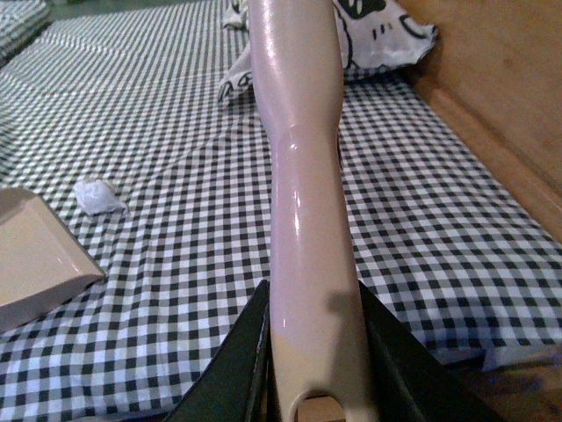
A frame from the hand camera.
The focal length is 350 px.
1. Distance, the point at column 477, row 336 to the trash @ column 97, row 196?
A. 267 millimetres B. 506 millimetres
B
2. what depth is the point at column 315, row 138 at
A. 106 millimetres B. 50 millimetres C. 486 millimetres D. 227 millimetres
A
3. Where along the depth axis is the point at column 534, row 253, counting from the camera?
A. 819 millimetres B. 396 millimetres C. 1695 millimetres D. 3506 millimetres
B
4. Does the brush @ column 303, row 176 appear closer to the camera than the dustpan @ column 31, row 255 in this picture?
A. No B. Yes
B
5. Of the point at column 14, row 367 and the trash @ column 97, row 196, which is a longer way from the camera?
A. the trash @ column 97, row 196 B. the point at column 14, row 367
A
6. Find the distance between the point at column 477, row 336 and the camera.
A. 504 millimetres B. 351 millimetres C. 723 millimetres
B
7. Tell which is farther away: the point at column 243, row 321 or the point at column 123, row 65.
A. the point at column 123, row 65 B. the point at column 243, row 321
A
